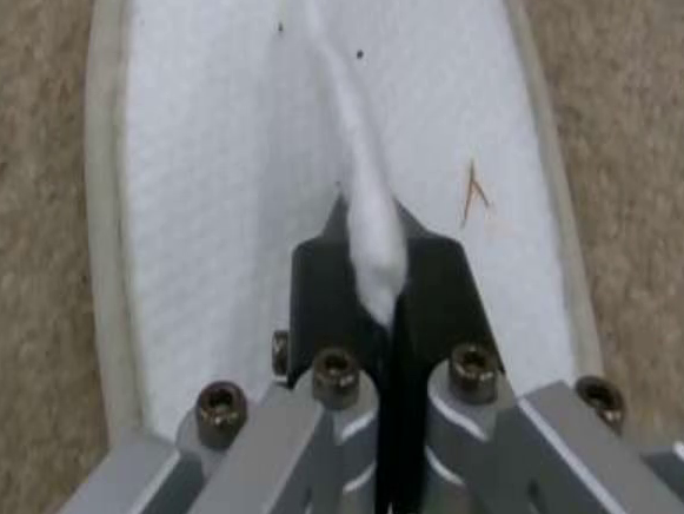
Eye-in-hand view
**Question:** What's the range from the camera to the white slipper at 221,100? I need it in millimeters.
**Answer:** approximately 136 mm

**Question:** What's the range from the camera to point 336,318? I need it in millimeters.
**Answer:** approximately 99 mm

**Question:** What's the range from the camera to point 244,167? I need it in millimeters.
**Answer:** approximately 133 mm

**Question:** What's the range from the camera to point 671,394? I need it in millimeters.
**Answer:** approximately 139 mm

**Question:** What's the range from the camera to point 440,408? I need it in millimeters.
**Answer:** approximately 87 mm

